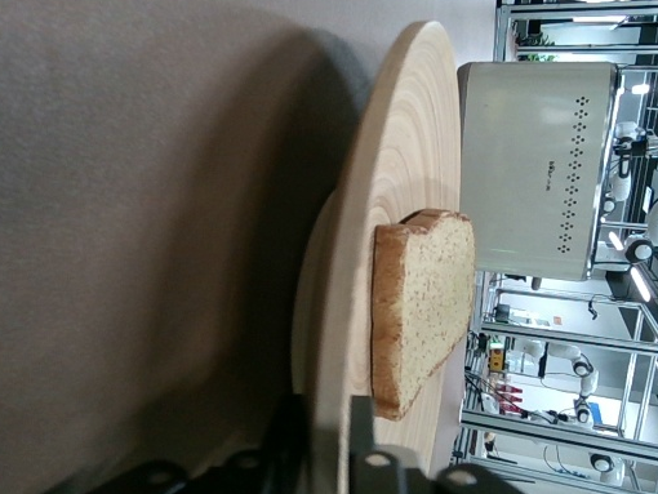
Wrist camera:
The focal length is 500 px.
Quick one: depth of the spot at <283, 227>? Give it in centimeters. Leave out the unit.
19.8

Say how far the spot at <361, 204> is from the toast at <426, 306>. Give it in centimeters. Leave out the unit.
18.9

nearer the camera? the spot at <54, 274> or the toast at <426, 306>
spot at <54, 274>

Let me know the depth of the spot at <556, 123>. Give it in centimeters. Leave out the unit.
52.1

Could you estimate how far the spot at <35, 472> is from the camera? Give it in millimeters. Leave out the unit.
102

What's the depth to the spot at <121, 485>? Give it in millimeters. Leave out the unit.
109

